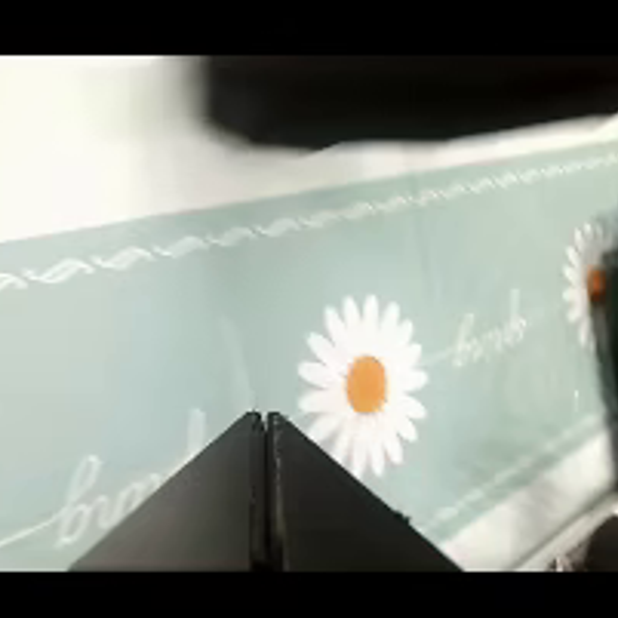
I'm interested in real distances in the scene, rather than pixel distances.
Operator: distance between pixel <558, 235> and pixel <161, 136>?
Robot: about 37.8 centimetres
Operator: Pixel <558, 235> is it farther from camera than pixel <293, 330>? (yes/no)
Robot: yes
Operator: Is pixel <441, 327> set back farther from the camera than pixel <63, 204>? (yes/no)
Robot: yes
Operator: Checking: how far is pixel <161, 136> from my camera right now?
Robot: about 38.2 centimetres
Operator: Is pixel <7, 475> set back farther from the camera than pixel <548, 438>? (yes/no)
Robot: no
